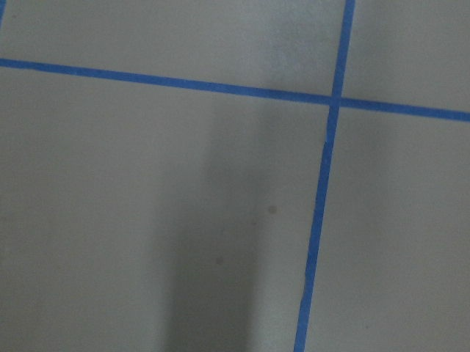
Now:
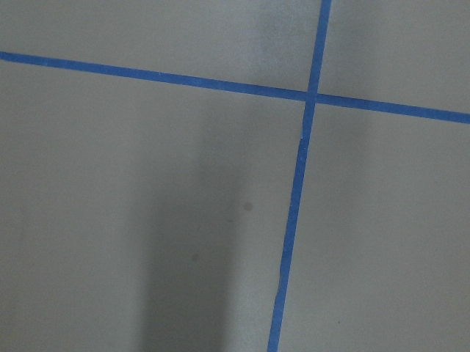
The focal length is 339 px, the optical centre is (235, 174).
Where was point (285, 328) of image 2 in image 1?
[311, 333]
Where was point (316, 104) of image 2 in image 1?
[340, 108]
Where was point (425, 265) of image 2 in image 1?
[454, 270]
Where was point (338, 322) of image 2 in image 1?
[366, 327]
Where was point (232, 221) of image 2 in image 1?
[257, 225]
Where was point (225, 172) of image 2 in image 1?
[249, 176]
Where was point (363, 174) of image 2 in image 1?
[388, 177]
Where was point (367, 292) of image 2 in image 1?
[395, 296]
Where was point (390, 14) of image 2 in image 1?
[412, 19]
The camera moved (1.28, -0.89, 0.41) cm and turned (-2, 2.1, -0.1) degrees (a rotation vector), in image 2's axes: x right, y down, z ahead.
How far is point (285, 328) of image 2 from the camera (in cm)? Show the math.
Match in image 1: (311, 333)
Lens distortion: small
Without the rotation = (311, 333) rotated by (2, -2.1, 0.1) degrees = (297, 318)
Shift in x = 297 − 285 = 12 px
Pixels from centre = 297 − 235 = 62 px
Depth = (focal length × move right − pixels from centre × move ahead) ÷ shift = (339 × 1.28 − 62 × 0.41) ÷ 12 = (433.92 − 25.42) ÷ 12 = 408.5 ÷ 12 = 34.0 cm
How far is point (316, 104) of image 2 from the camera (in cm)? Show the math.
Match in image 1: (340, 108)
Lens distortion: small
Without the rotation = (340, 108) rotated by (2, -2.1, 0.1) degrees = (327, 97)
Shift in x = 327 − 316 = 11 px
Pixels from centre = 327 − 235 = 92 px
Depth = (focal length × move right − pixels from centre × move ahead) ÷ shift = (339 × 1.28 − 92 × 0.41) ÷ 11 = (433.92 − 37.72) ÷ 11 = 396.2 ÷ 11 = 36.0 cm
